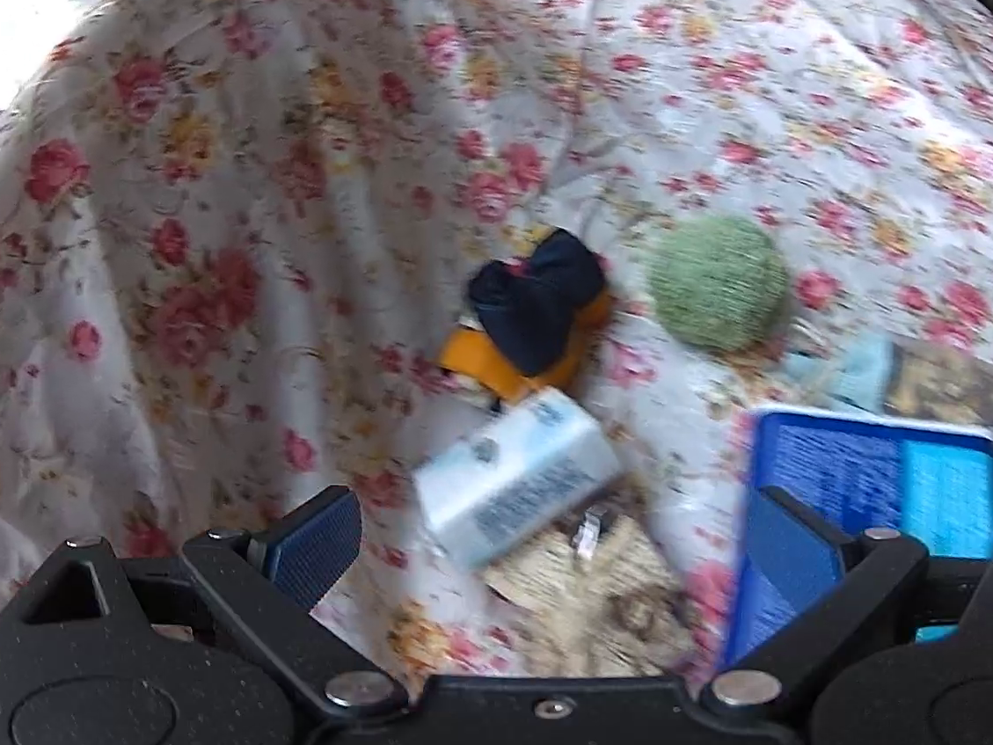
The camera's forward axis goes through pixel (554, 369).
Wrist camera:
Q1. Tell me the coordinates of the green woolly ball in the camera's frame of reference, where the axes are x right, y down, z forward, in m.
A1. (0.067, -0.024, 0.266)

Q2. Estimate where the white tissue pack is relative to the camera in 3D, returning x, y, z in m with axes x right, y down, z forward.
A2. (-0.014, 0.047, 0.226)

